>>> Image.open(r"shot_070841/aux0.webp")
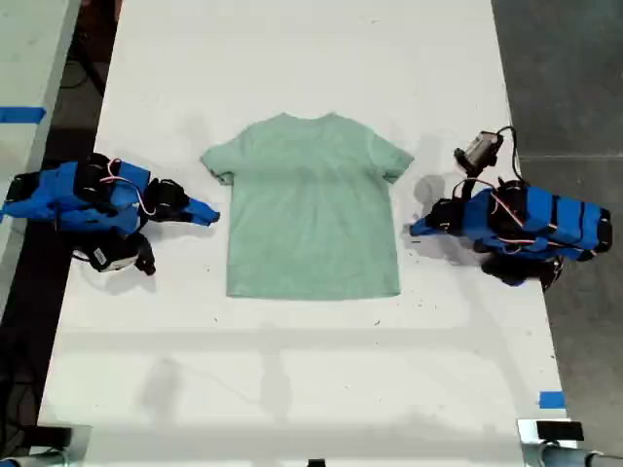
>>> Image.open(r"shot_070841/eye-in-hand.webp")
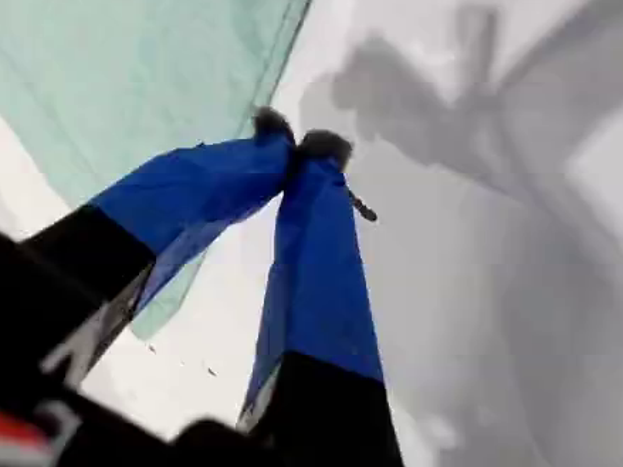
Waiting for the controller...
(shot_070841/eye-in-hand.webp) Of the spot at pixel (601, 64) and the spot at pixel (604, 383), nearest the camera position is the spot at pixel (601, 64).
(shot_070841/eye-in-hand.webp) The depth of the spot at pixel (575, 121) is 14.8 centimetres.
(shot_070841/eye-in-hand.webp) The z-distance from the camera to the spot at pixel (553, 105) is 15.0 centimetres.
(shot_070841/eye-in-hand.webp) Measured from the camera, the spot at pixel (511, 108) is 15.6 centimetres away.
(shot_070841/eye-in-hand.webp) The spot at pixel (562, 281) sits 16.3 centimetres from the camera.
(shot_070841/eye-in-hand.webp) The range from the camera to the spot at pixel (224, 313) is 25.2 centimetres.
